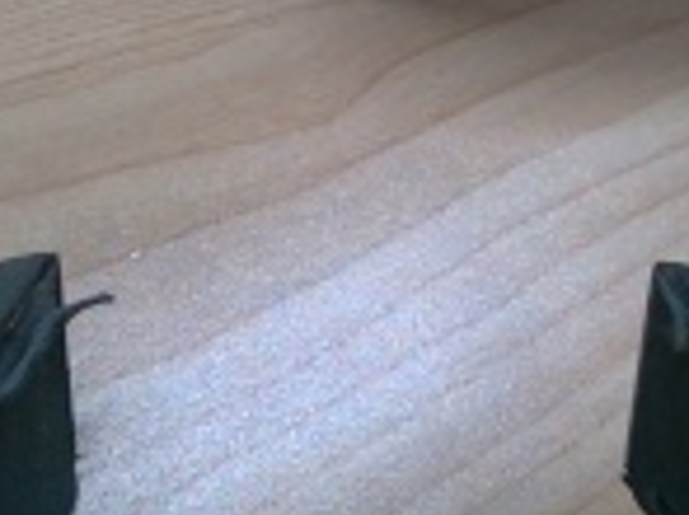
Operator: Can you measure pixel (58, 316) to pixel (517, 437)?
A: 3.0 centimetres
B: 5.8 centimetres
Robot: B
Operator: distance from camera to pixel (564, 21)?
A: 36.1 centimetres
B: 16.5 centimetres
Robot: B
Operator: From the camera, how far is pixel (461, 189)?
A: 13.9 centimetres
B: 28.2 centimetres
C: 57.2 centimetres
D: 115.9 centimetres
Robot: A
